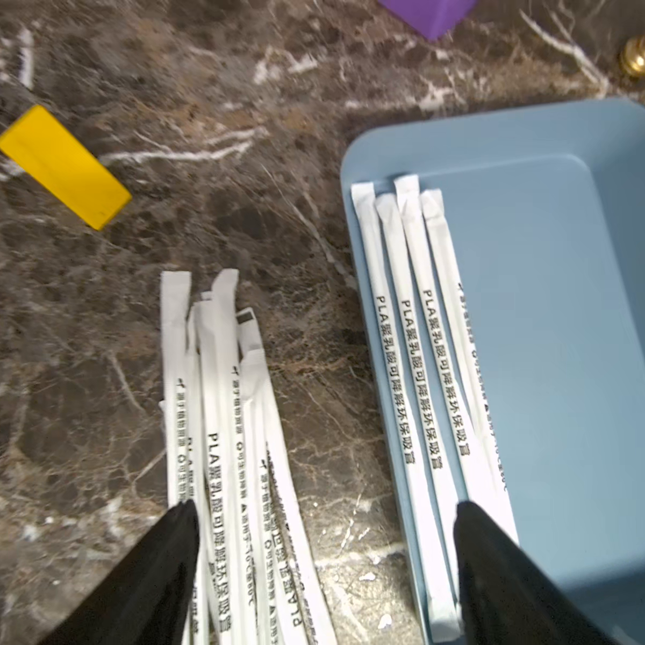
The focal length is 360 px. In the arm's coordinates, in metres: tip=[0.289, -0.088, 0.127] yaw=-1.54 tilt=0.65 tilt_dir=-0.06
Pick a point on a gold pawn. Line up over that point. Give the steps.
Gold pawn: at (643, 50)
Where the gripper would land: (303, 445)
Offset right in the picture ≈ 0.228 m
Offset up in the picture ≈ 0.239 m
Picture right, in the arm's axes = (cos(yaw), sin(yaw)) = (cos(-1.54), sin(-1.54)) = (0.031, -1.000)
Picture up, in the arm's axes = (-sin(yaw), cos(yaw)) = (1.000, 0.031)
Move = offset right × picture right + offset up × picture up = 0.228 × (0.031, -1.000) + 0.239 × (1.000, 0.031) = (0.246, -0.221) m
Target = tip + move = (0.289, -0.088) + (0.246, -0.221) = (0.535, -0.309) m
Length of the move = √(0.246² + (-0.221)²) = 0.331 m
Lined up before the move (within 0.02 m)? 0.331 ≥ 0.02, so no
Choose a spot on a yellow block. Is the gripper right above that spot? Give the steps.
Yellow block: at (37, 142)
Where the gripper would land: (303, 445)
Offset right in the picture ≈ -0.139 m
Offset up in the picture ≈ 0.148 m
Picture right, in the arm's axes = (cos(yaw), sin(yaw)) = (cos(-1.54), sin(-1.54)) = (0.031, -1.000)
Picture up, in the arm's axes = (-sin(yaw), cos(yaw)) = (1.000, 0.031)
Move = offset right × picture right + offset up × picture up = -0.139 × (0.031, -1.000) + 0.148 × (1.000, 0.031) = (0.144, 0.144) m
Target = tip + move = (0.289, -0.088) + (0.144, 0.144) = (0.433, 0.056) m
Length of the move = √(0.144² + 0.144²) = 0.204 m
Lined up (within 0.02 m)? 0.204 ≥ 0.02, so no
